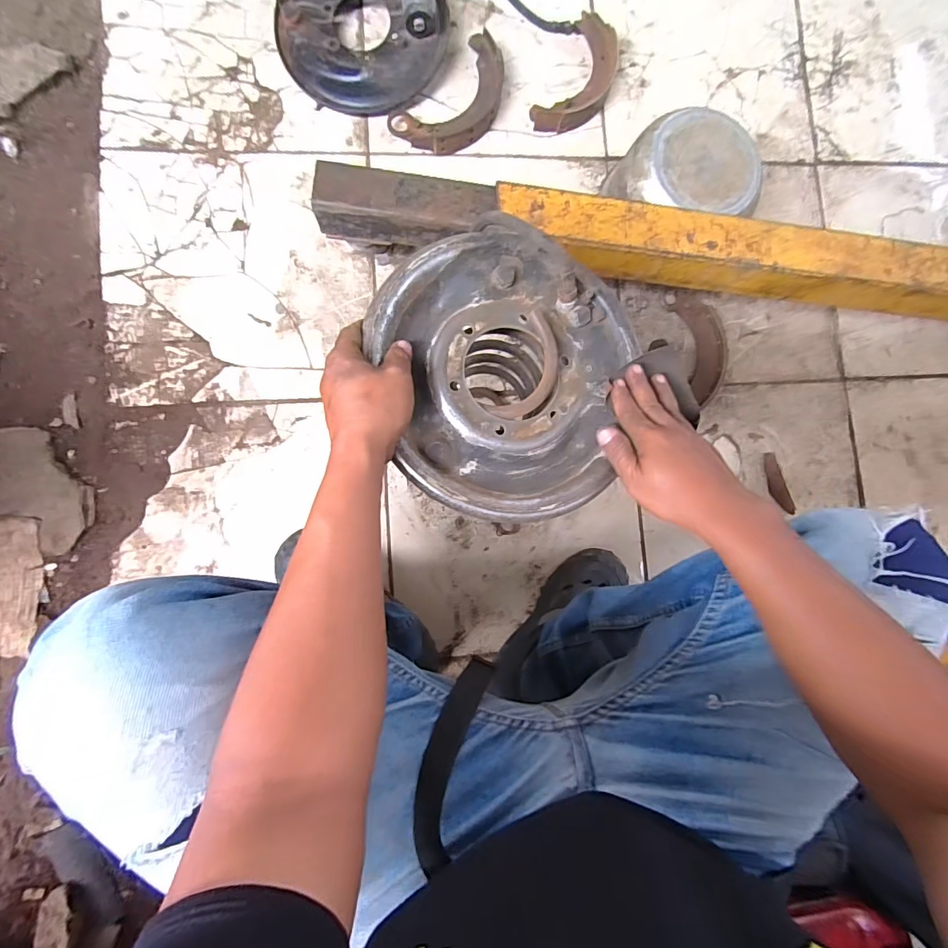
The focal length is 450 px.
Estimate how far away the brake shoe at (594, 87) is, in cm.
76.5
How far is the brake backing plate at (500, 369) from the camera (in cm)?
41.4
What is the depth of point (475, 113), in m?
0.73
